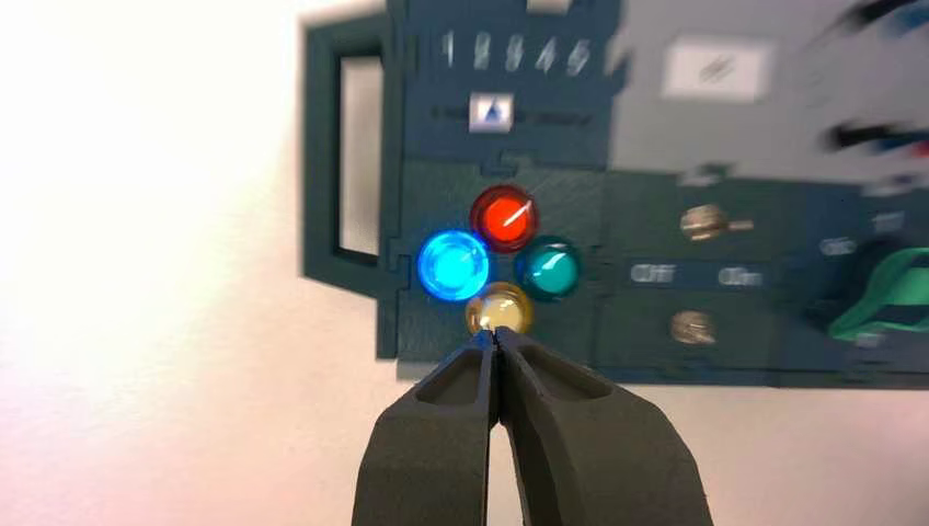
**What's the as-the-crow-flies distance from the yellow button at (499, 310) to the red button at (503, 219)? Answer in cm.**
Just about 4.4 cm.

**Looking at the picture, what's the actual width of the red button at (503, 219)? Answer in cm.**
Probably around 3.3 cm.

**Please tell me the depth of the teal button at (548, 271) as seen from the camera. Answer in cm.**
I'd say 23.1 cm.

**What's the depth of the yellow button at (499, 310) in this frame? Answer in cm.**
Estimated at 23.2 cm.

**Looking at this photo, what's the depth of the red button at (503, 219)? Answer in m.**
Depth: 0.228 m.

